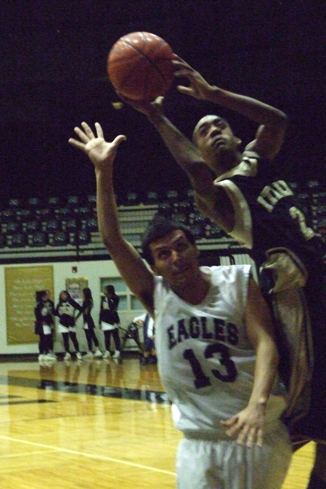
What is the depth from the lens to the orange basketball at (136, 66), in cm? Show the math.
Opposite edges: (139, 31), (139, 101)
Physical span parallel to the image plane ~ 28.3 cm
Apparent span = 101 - 31 = 70 px
Focal length ~ 750 px
Depth = focal length * physical span / apparent span = 750 * 28.3 / 70 = 303.2 cm
